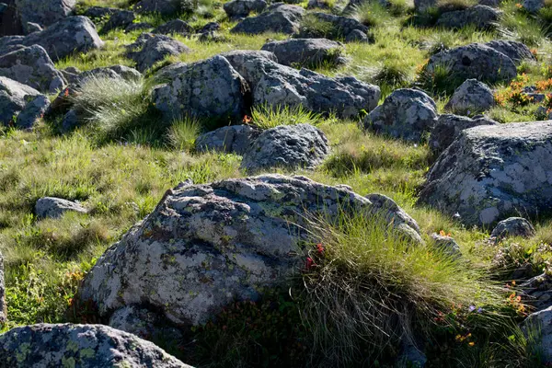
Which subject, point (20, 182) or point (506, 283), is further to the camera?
point (20, 182)

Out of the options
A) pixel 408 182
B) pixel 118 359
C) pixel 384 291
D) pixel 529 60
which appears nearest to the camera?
pixel 118 359

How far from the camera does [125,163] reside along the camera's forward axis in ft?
32.2

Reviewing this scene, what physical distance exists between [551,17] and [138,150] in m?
12.0

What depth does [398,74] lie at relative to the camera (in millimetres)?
13406

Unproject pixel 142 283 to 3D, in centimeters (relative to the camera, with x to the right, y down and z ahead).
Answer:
(-111, 83, 515)

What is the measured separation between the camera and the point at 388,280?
4953 mm

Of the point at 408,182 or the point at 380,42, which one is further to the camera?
the point at 380,42

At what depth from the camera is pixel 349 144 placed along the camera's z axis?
9.47m

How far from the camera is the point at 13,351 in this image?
142 inches

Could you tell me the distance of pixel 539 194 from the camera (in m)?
7.24

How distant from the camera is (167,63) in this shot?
15359 mm

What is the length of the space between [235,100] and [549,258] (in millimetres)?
7569

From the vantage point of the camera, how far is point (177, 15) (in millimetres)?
21562

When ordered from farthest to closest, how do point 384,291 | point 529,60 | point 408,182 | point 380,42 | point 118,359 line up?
point 380,42 → point 529,60 → point 408,182 → point 384,291 → point 118,359

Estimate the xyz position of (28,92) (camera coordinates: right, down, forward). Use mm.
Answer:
(-5561, -2053, 13914)

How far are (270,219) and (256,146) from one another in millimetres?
3952

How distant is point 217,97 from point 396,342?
7879mm

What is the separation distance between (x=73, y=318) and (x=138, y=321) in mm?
880

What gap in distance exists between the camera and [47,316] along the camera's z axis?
5.68 m

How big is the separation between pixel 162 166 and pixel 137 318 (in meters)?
4.97

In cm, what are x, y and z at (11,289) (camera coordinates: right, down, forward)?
(-262, 104, 615)

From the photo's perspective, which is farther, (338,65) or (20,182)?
(338,65)
